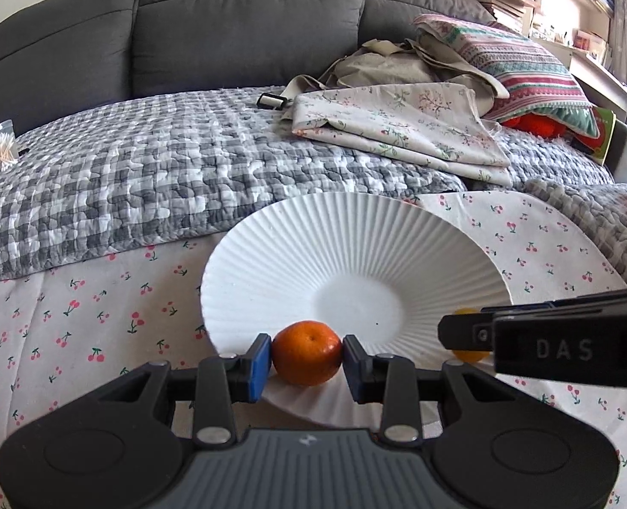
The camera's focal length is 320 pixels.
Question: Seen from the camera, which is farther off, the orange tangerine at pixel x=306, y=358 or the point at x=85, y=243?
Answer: The point at x=85, y=243.

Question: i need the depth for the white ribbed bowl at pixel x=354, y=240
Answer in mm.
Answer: 272 mm.

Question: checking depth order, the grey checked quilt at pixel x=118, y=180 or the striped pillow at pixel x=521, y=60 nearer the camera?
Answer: The grey checked quilt.

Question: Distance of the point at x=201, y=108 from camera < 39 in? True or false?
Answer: True.

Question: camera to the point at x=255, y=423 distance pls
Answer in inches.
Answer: 6.4 in.

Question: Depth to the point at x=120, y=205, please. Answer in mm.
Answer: 266 mm.

